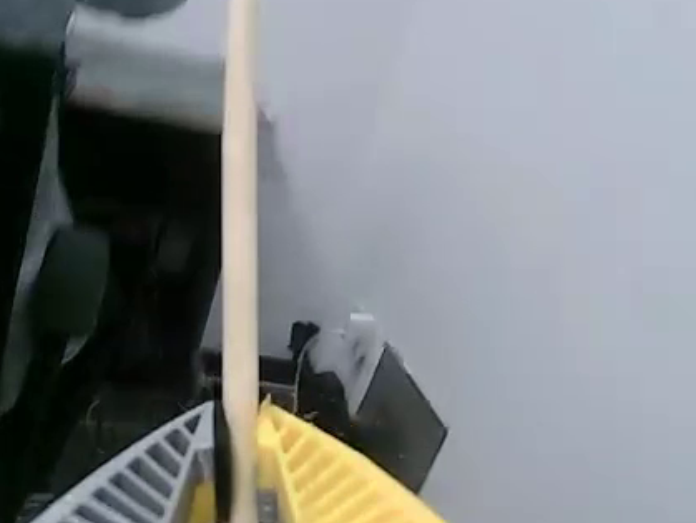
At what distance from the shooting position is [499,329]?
1.129m

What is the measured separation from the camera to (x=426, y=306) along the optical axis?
4.292ft

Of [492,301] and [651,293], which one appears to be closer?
[651,293]

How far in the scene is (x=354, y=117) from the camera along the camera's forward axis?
1.492 meters

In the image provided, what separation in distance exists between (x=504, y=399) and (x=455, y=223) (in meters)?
0.302

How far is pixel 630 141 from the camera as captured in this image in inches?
36.82

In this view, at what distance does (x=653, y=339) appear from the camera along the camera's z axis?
34.76 inches

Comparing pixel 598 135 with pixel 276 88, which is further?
pixel 276 88

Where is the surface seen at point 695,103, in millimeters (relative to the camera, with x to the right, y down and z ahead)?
(369, -168, 854)

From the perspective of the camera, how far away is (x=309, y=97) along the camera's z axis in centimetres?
148.0

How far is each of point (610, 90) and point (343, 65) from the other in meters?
0.610

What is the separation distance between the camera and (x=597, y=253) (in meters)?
0.973

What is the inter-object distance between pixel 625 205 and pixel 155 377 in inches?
43.05

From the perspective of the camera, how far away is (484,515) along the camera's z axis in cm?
110.9

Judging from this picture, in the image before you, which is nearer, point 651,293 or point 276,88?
point 651,293

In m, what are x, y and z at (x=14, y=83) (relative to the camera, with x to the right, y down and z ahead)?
(-0.219, -0.117, 0.485)

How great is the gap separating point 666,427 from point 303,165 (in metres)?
0.888
